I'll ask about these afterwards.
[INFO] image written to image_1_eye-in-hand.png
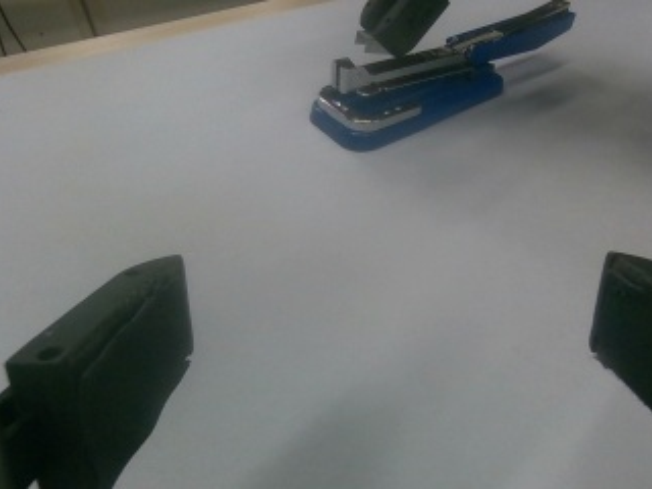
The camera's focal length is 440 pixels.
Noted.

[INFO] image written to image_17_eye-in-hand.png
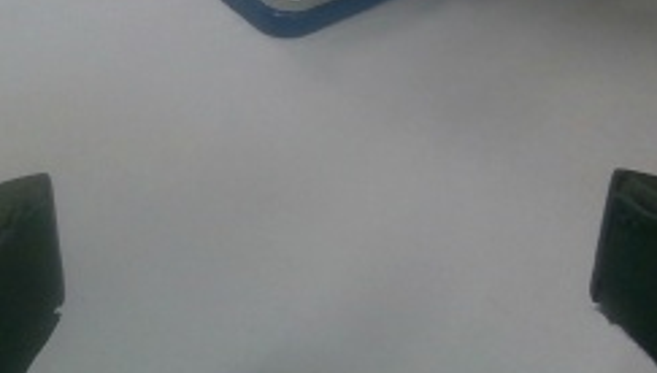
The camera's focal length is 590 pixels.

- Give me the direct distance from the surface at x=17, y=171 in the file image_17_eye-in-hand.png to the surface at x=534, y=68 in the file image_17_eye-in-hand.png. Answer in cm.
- 20.5 centimeters.
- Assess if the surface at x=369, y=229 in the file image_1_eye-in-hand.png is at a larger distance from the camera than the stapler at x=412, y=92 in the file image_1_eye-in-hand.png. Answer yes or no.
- No.
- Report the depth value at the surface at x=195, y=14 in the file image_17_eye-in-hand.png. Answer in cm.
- 25.9 centimeters.
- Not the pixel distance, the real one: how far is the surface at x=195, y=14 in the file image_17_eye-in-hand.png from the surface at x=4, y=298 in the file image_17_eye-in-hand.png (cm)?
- 21.1 centimeters.
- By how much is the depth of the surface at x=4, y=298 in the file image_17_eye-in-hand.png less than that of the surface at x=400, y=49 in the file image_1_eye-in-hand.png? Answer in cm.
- 17.2 centimeters.
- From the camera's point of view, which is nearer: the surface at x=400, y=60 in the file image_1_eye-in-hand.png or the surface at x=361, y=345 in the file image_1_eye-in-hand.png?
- The surface at x=361, y=345 in the file image_1_eye-in-hand.png.
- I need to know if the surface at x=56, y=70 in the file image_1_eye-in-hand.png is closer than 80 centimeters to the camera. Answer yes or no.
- Yes.
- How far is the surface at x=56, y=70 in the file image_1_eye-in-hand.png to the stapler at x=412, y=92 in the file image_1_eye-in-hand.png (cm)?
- 25.9 centimeters.
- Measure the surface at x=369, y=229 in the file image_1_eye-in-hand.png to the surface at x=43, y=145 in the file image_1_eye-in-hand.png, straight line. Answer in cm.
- 19.7 centimeters.
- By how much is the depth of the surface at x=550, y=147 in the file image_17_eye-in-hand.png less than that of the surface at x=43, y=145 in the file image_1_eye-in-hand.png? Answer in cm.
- 4.2 centimeters.
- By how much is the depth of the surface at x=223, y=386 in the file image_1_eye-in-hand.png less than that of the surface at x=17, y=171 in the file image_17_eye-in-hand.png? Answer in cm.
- 3.2 centimeters.
